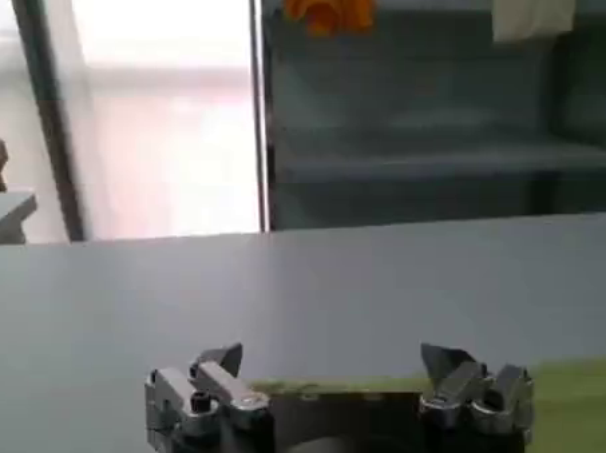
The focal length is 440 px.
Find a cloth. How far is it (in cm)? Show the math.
Location: (336, 14)
Opposite edges: (286, 14), (372, 14)
Size in the image = 372 - 286 = 86 px
Actual size ~ 17.5 cm
Distance from the camera = focal length * actual size / size in the image = 440 * 17.5 / 86 = 89.5 cm
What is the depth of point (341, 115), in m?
1.354
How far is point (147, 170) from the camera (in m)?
1.572
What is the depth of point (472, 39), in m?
1.307
